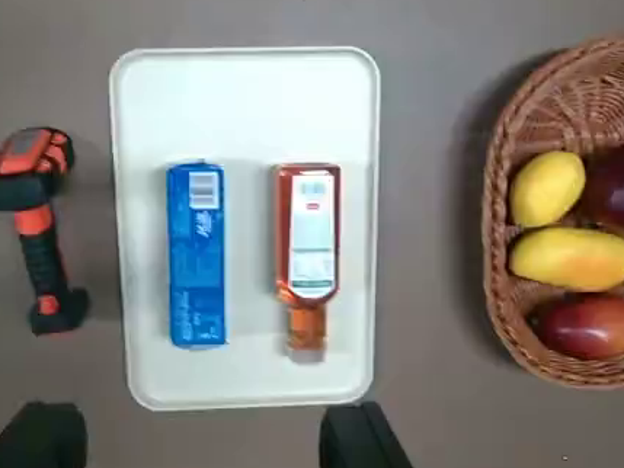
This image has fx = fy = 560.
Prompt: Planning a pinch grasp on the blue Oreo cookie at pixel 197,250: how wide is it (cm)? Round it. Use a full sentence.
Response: The blue Oreo cookie at pixel 197,250 has a width of 5 centimetres.

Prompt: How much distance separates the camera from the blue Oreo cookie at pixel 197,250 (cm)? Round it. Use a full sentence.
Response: From the lens, the blue Oreo cookie at pixel 197,250 is about 53 centimetres away.

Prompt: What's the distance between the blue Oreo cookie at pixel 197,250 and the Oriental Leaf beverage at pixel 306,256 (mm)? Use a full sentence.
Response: The real-world distance between the blue Oreo cookie at pixel 197,250 and the Oriental Leaf beverage at pixel 306,256 is approximately 103 millimetres.

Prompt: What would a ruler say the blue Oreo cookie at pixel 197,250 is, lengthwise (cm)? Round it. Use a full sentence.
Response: Physically, the blue Oreo cookie at pixel 197,250 is about 18 centimetres in length.

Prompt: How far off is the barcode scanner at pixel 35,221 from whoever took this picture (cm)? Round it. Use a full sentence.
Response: Seen from the camera, the barcode scanner at pixel 35,221 lies at a depth of 49 centimetres.

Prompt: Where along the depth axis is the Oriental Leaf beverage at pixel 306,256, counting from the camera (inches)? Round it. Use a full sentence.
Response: The Oriental Leaf beverage at pixel 306,256 has a depth from the camera of 21 inches.

